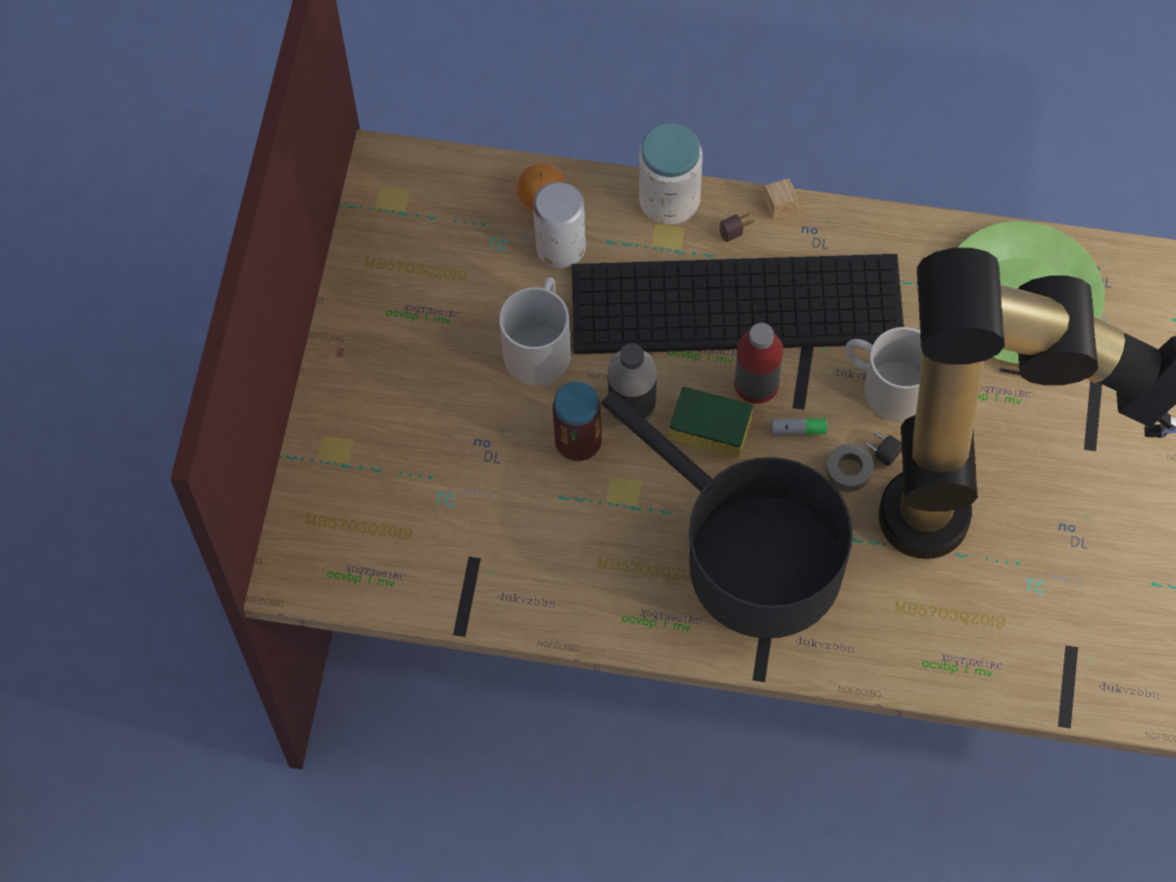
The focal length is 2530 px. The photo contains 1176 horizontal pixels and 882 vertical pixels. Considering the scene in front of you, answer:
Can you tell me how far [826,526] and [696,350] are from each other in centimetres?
29.9

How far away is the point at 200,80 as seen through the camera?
14.032 feet

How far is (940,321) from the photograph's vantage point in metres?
2.653

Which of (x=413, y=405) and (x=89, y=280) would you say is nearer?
(x=413, y=405)

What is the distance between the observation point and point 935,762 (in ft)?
12.332

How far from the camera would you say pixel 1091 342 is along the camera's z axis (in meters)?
2.817

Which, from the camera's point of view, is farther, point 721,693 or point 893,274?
point 721,693

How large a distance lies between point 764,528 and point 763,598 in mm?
95

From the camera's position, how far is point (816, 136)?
13.817 feet

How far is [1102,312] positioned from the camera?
334.5 cm

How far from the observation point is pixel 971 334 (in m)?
2.655

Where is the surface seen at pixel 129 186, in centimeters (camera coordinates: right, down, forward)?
(-75.8, -42.1, 419.3)

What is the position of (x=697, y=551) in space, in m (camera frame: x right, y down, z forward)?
(0.138, 0.140, 3.208)

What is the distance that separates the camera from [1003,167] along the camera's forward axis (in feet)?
13.718

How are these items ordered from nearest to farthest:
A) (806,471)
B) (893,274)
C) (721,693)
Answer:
1. (806,471)
2. (893,274)
3. (721,693)

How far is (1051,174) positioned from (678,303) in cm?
108.0

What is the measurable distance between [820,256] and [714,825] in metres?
0.893
